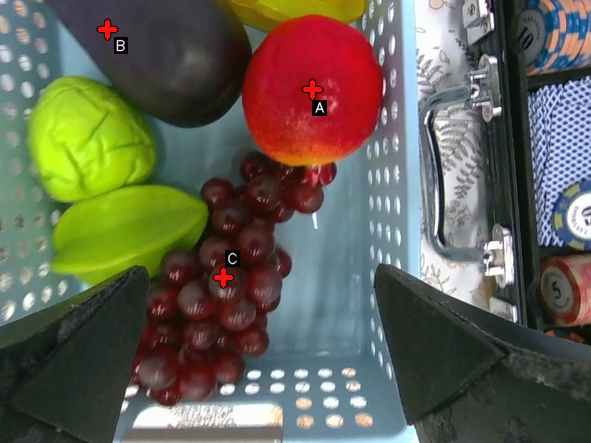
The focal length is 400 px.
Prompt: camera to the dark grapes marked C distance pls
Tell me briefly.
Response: That's 7.9in.

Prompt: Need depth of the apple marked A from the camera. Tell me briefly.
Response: Looks like 7.1in.

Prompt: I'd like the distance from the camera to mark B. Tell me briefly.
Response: The camera is 7.4in from mark B.

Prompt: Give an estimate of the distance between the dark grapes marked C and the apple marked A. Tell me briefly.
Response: The distance is about 3.9in.

